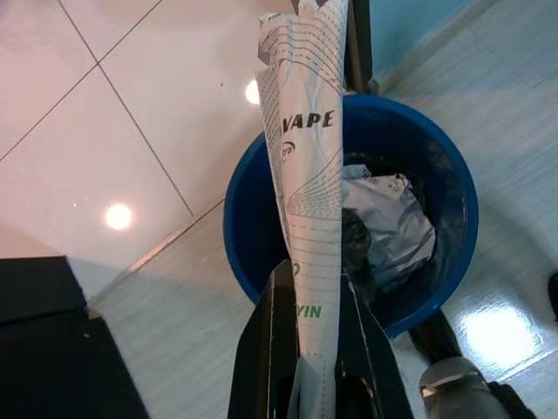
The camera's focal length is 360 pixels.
Q: Guess how far the folded white printed paper wrapper near x=309, y=175 is from the lens. Report lengths in centimeters. Just the number.
A: 7.0
Q: the spot at x=45, y=33 vs the spot at x=211, y=358, which is further away
A: spot at x=45, y=33
Q: How far does the spot at x=407, y=252 lie from the point of view of this shot? Report lengths in centimeters. Just the number.
A: 52.9
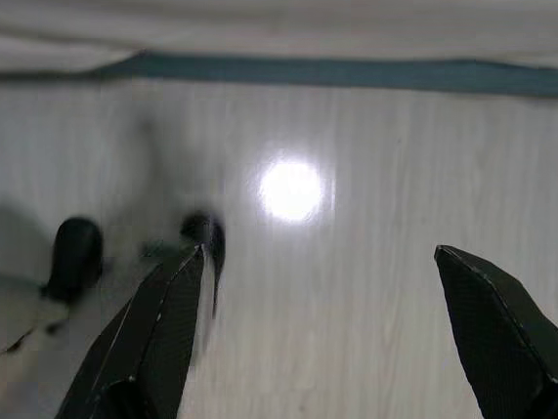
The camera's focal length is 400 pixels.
Q: Guess how far the pale wood-grain floor near x=366, y=298 is from the lens. Report lengths in centimeters. Just the number.
A: 64.5
Q: the spot at x=472, y=220 vs the spot at x=433, y=24, which is further away
A: spot at x=472, y=220
Q: How far does the spot at x=536, y=54 lie from the point of view of this shot? Report lengths in centimeters. Just the number.
A: 35.2
